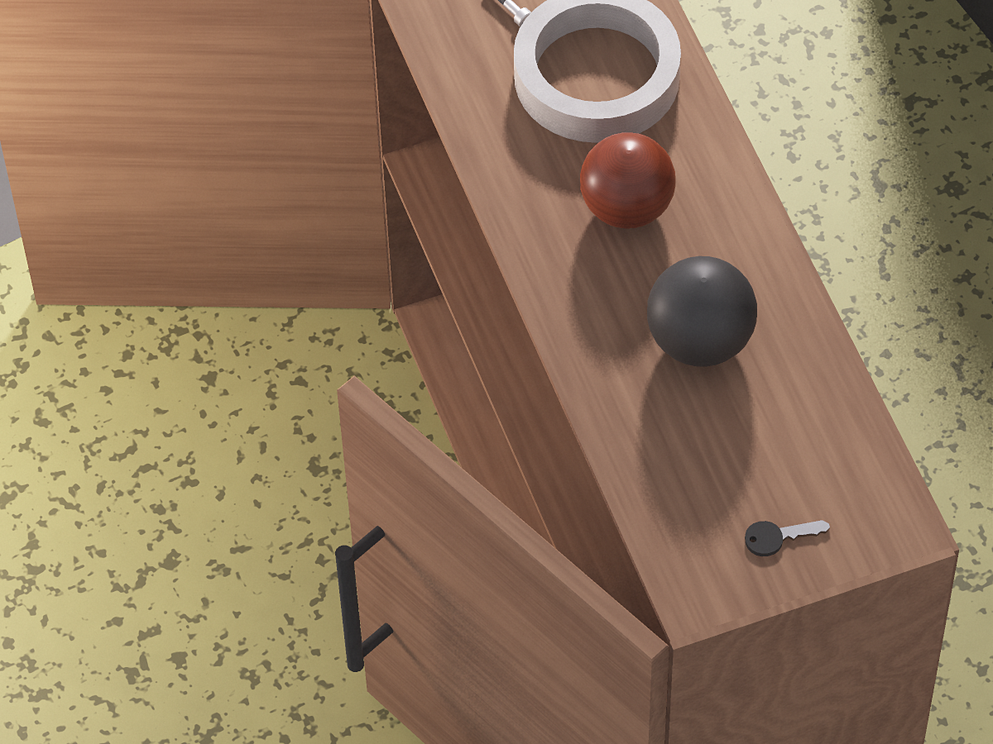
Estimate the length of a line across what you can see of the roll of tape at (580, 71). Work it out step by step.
Real size ~ 10.0 cm
Edges: (514, 71), (679, 71)
Size in pixels = 679 - 514 = 165 px
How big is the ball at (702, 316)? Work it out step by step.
Real size ~ 6.3 cm
Edges: (702, 256), (702, 365)
Size in pixels = 365 - 256 = 109 px
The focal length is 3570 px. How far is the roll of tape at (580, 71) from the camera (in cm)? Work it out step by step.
Distance from the camera = focal length * real size / size in pixels = 3570 * 10.0 / 165 = 216.4 cm
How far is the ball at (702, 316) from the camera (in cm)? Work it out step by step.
Distance from the camera = focal length * real size / size in pixels = 3570 * 6.3 / 109 = 206.3 cm
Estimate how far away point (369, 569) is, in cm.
222.9
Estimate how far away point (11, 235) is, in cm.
345.2
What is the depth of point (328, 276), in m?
2.522
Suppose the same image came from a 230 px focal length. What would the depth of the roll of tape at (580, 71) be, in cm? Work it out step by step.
Distance from the camera = focal length * real size / size in pixels = 230 * 10.0 / 165 = 13.9 cm
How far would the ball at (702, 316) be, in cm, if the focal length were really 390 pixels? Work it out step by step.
Distance from the camera = focal length * real size / size in pixels = 390 * 6.3 / 109 = 22.5 cm
